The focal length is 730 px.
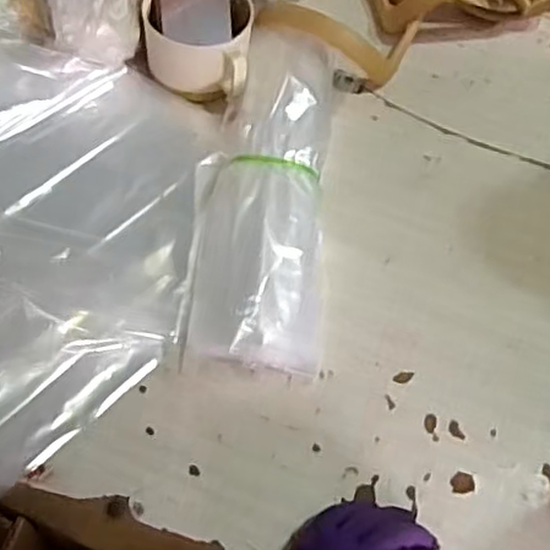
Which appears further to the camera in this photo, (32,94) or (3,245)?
(32,94)

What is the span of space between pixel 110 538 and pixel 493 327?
367 millimetres

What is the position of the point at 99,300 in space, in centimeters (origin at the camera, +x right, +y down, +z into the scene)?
(-14.8, 2.2, 61.1)

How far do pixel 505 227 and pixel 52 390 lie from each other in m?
0.444

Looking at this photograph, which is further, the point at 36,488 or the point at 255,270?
the point at 255,270

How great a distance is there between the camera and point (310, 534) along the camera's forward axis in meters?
0.517

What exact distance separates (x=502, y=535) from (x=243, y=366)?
0.237 metres

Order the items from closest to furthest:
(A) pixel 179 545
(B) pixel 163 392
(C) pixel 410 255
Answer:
(A) pixel 179 545 < (B) pixel 163 392 < (C) pixel 410 255

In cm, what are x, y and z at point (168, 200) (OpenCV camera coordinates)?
(-10.0, -6.9, 67.7)

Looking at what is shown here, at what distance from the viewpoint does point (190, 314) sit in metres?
0.619

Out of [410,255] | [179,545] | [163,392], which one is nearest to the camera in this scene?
[179,545]

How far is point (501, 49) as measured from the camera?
848 millimetres

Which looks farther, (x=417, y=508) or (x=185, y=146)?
(x=185, y=146)

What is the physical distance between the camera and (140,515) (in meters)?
0.541

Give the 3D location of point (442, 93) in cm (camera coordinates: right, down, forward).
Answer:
(18.0, -19.6, 80.3)

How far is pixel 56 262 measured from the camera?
61.9 cm

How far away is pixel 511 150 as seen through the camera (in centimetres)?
77.1

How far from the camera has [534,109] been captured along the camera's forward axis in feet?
2.642

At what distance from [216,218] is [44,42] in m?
0.254

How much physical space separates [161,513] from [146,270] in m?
0.205

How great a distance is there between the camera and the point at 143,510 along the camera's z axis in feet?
1.780

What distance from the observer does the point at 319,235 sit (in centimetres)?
66.2

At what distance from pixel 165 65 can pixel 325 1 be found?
23.5 centimetres
